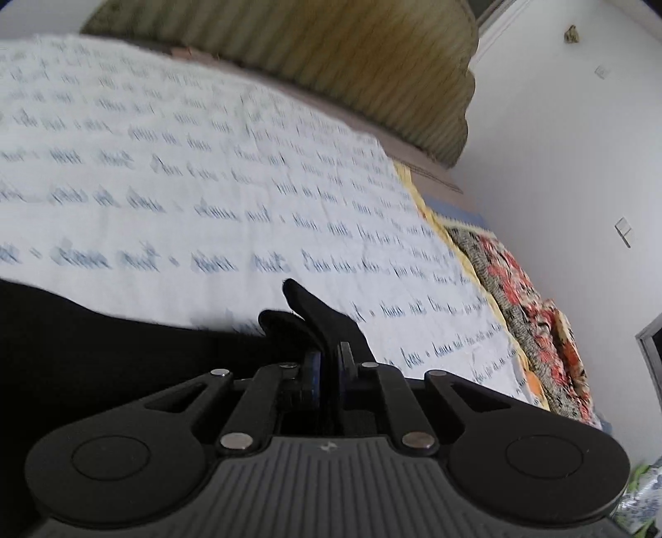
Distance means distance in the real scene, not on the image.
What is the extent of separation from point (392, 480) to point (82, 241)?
0.26 meters

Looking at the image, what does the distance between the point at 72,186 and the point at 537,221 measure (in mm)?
1879

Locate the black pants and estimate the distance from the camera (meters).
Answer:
(124, 364), 0.157 meters

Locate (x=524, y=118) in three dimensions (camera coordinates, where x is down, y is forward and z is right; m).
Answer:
(-0.954, 1.374, 1.169)

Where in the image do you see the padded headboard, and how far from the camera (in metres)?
(331, 62), 0.939 metres

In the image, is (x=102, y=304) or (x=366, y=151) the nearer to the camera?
(x=102, y=304)

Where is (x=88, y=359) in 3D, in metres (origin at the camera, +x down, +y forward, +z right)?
(0.048, 0.142, -0.144)

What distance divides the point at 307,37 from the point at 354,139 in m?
0.48

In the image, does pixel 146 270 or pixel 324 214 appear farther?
pixel 324 214

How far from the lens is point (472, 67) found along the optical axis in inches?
56.31

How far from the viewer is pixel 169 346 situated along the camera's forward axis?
0.18 m

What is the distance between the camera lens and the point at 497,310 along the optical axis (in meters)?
0.66

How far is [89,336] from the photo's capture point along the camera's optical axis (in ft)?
0.49

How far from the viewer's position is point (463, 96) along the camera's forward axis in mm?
1348

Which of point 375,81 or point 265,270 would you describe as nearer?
point 265,270

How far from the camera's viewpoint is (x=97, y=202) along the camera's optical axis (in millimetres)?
214

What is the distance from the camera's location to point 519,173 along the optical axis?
1.50 metres

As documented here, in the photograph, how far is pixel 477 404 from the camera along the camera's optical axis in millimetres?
75

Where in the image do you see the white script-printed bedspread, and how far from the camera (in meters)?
(207, 186), 0.313 meters

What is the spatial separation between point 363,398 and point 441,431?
0.103ft
